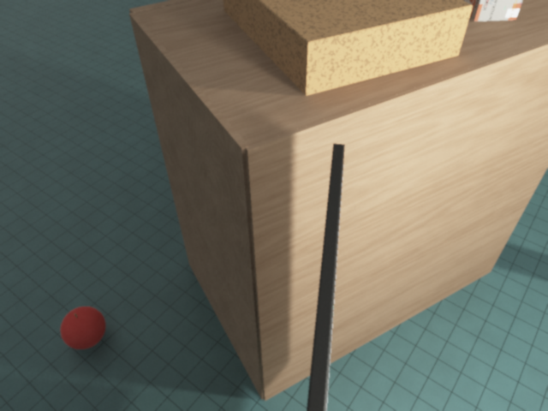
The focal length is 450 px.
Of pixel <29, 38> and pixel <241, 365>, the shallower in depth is pixel <241, 365>.
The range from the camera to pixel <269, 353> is 558 millimeters.
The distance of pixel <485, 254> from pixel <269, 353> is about 409 millimeters.
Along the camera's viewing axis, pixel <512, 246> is 849 millimeters out.
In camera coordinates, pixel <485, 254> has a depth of 735 millimeters.
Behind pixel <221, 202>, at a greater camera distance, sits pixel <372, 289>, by 155 millimeters.
